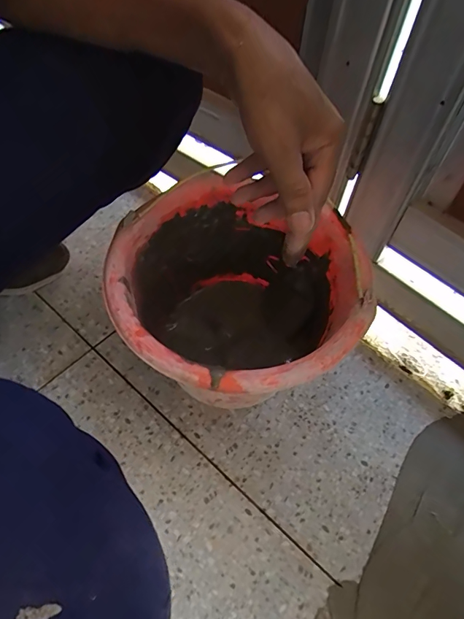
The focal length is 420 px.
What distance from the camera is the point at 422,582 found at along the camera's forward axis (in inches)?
18.33

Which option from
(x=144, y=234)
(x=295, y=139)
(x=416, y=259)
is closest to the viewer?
(x=295, y=139)

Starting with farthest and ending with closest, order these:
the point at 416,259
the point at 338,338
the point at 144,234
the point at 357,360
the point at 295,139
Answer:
1. the point at 357,360
2. the point at 416,259
3. the point at 144,234
4. the point at 338,338
5. the point at 295,139

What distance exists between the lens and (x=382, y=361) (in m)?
0.63

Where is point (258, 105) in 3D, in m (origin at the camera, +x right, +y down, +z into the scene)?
(0.018, -0.141, 0.289)

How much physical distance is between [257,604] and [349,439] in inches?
8.66

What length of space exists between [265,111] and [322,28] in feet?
0.79

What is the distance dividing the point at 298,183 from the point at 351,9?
0.25 meters

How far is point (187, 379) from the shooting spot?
14.89 inches

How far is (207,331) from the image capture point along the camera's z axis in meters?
0.61

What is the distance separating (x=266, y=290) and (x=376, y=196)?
19.9 cm

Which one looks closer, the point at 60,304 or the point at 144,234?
the point at 144,234

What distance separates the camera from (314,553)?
1.556ft

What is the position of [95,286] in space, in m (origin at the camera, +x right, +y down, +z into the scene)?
(-0.216, -0.036, 0.661)

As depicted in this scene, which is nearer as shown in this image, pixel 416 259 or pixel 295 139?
pixel 295 139

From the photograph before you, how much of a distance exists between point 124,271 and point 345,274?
25.1cm

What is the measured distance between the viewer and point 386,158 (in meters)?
0.52

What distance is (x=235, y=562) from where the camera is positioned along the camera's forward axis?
46.3cm

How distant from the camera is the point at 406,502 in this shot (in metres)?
0.51

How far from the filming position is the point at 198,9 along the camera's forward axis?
0.30m

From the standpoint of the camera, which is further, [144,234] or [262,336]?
[262,336]

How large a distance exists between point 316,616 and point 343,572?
0.05 metres

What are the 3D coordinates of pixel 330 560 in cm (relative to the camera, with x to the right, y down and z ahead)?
(11.1, 28.3, 47.2)
